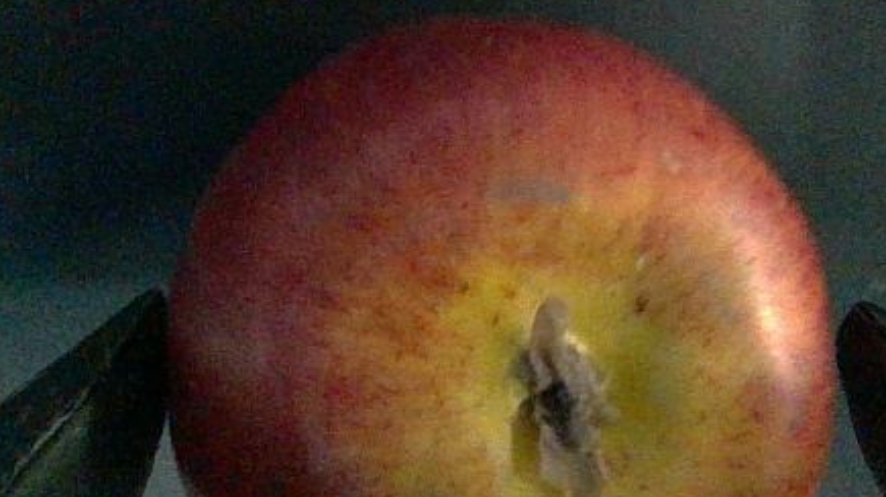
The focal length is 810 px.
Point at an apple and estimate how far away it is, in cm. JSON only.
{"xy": [500, 341], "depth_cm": 7.2}
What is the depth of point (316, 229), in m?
0.075
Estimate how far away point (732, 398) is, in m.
0.075
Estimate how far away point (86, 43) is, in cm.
13.2
